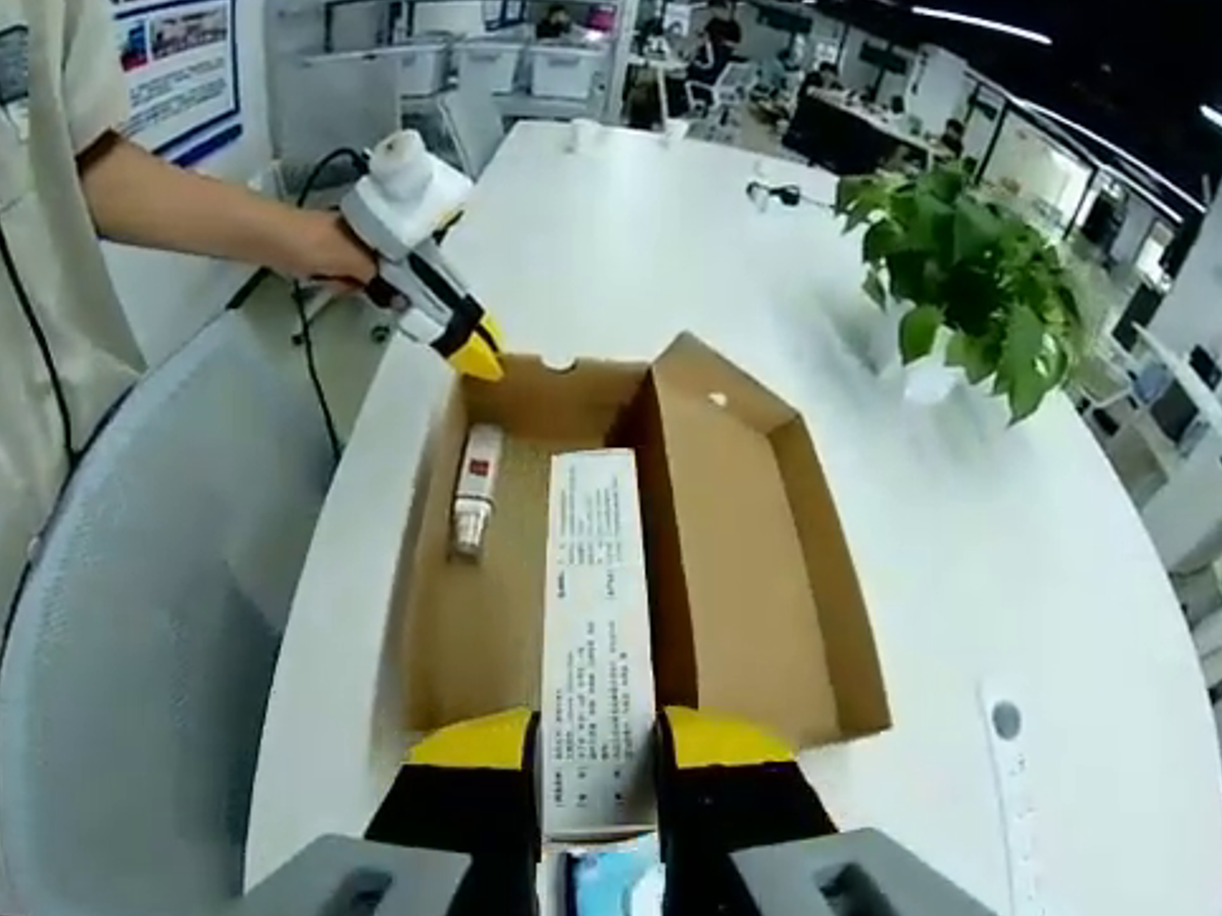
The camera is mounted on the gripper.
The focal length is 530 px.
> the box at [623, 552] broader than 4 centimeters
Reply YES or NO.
NO
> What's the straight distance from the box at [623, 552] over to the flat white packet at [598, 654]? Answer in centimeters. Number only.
2.9
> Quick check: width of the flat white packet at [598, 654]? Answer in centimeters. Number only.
2.6
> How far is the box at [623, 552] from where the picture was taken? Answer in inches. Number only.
5.5
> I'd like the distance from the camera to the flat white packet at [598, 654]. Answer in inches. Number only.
4.8
